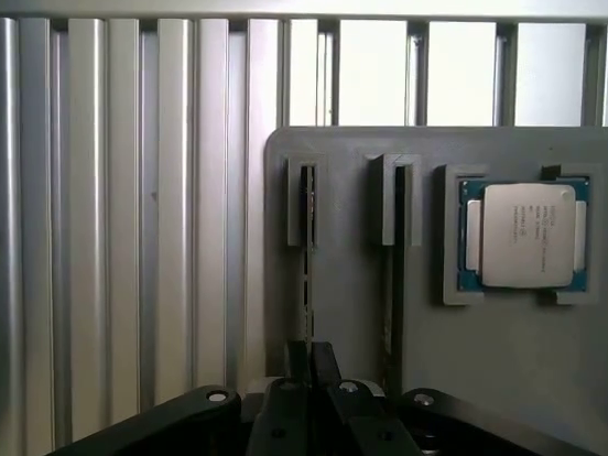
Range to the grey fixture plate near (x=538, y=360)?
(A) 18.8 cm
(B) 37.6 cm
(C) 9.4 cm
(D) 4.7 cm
(A)
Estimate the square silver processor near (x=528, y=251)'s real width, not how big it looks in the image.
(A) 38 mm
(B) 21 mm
(A)
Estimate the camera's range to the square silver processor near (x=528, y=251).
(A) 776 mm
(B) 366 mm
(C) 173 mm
(C)
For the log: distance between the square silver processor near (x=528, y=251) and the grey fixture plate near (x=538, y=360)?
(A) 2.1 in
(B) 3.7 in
(A)
